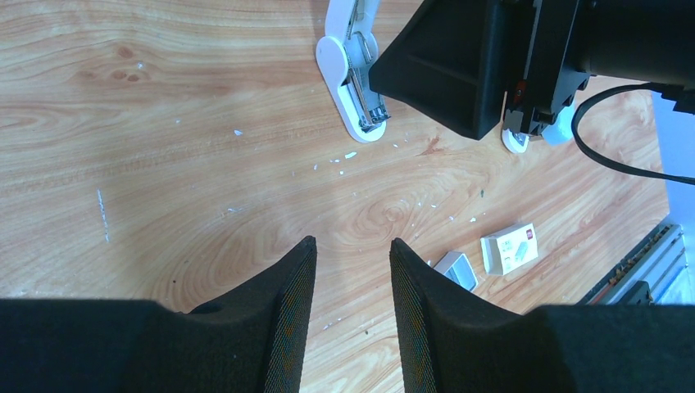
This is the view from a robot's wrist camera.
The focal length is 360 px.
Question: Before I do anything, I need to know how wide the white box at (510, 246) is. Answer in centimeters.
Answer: 3.4 cm

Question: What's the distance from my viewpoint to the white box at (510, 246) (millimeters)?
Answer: 284 mm

